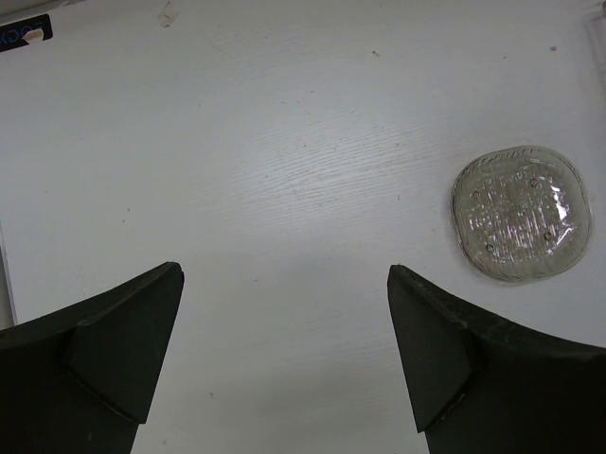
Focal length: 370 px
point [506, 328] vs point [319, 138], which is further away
Point [319, 138].
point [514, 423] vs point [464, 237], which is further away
Point [464, 237].
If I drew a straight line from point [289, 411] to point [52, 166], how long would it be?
About 0.418 metres.
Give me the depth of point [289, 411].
About 0.425 metres.
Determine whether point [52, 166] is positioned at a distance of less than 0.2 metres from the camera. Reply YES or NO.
NO.
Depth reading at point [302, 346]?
About 0.428 metres.
